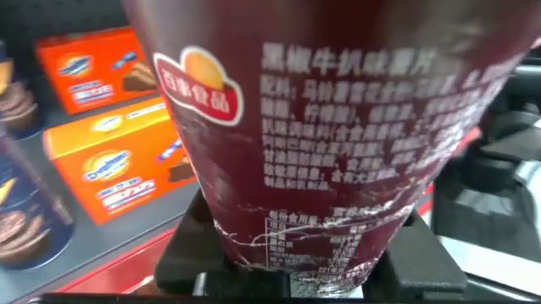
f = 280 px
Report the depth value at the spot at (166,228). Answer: 11.0 inches
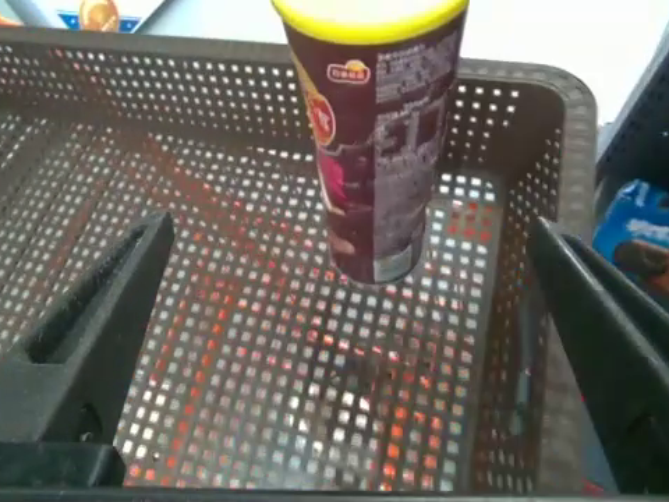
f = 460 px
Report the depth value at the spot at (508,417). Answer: 9.8 inches
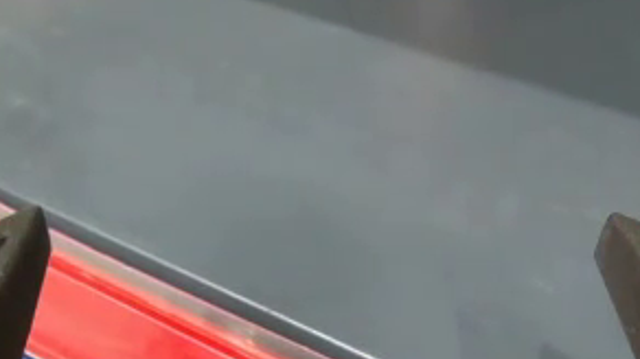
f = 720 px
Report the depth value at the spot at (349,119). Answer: 9.4 inches
